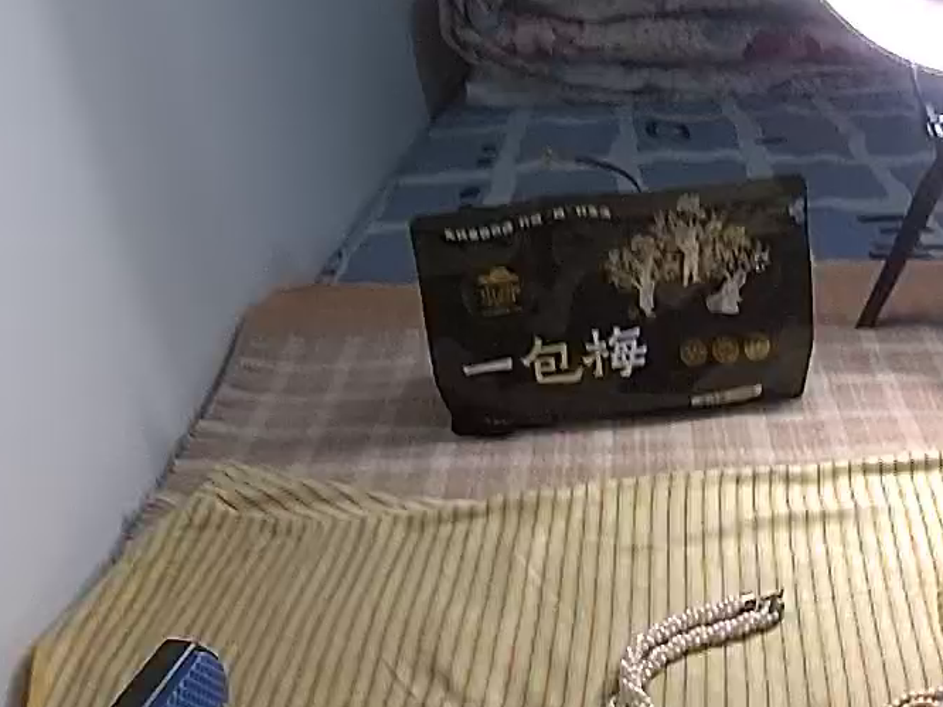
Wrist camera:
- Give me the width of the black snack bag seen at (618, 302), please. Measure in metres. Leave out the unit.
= 0.139
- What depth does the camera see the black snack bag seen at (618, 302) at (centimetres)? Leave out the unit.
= 52.4
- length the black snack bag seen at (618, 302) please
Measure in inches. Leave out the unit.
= 9.3
